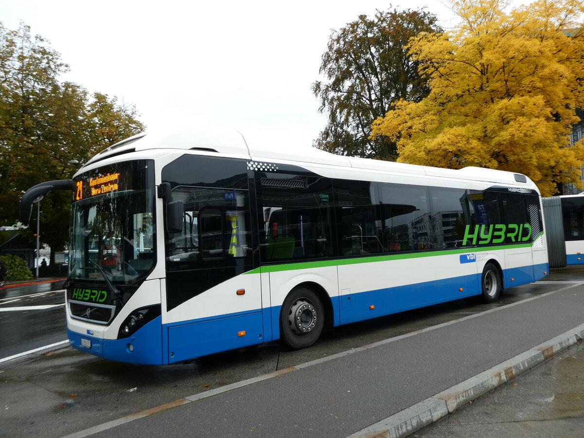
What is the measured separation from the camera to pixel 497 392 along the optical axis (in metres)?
5.05

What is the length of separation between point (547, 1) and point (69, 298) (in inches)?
743

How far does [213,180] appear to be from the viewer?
20.3 ft

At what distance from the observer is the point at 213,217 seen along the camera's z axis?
6094mm

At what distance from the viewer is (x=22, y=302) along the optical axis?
15.1 metres

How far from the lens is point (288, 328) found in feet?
22.6

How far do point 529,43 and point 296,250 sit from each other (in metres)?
13.3

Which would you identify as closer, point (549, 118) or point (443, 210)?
point (443, 210)

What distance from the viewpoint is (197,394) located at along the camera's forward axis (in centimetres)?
503

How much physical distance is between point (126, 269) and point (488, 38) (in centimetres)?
1569

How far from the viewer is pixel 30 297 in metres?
17.1

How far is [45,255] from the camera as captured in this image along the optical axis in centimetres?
6034

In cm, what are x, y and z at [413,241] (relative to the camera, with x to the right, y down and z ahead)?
(240, 45, 906)

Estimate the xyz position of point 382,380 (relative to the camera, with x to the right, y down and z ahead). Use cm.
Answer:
(101, 181, 515)

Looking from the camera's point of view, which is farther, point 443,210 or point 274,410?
point 443,210

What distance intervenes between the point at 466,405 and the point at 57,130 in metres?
25.2

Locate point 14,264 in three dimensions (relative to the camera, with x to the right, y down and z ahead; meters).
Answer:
(-16.64, 2.76, 27.55)

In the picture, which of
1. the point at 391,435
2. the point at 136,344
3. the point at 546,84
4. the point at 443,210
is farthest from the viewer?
the point at 546,84

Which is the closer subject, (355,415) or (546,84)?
(355,415)

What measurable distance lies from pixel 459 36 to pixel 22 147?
67.9 ft

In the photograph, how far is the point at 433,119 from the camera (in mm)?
17828

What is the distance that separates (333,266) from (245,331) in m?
1.96

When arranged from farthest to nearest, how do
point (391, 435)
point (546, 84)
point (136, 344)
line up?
1. point (546, 84)
2. point (136, 344)
3. point (391, 435)
